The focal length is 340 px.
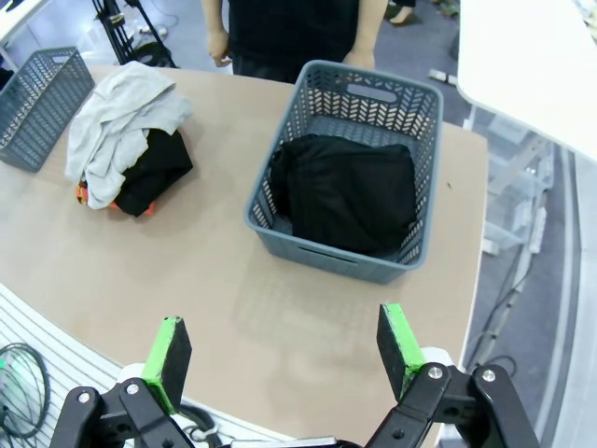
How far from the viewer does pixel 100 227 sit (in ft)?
1.797

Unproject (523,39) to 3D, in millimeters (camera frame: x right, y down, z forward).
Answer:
(680, -580, 738)

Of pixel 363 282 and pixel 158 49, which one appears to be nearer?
pixel 363 282

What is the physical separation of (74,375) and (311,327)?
0.551 m

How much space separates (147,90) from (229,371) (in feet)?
1.476

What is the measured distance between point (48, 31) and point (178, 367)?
400.8 cm

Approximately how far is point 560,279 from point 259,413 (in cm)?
162.2

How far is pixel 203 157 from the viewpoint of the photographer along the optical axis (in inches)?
23.15

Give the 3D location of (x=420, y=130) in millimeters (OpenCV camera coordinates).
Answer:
(212, -177, 547)

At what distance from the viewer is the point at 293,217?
1.490 ft

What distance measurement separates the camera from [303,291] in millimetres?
493

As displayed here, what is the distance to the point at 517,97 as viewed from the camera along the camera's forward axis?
0.639 m

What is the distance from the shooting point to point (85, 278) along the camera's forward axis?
513 millimetres

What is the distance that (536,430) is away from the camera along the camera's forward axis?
1.078 metres

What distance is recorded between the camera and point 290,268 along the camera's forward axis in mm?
507

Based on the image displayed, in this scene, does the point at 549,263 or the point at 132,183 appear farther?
the point at 549,263

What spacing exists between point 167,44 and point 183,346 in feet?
8.234

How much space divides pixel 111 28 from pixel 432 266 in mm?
1629

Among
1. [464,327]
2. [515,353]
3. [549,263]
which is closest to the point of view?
[464,327]

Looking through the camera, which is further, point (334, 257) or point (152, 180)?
point (152, 180)

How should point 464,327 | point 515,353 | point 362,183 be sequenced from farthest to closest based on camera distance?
point 515,353
point 464,327
point 362,183

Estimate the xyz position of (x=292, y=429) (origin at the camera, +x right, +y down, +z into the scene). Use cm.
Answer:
(-0.8, 27.5, 42.0)

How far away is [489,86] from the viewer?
650 millimetres
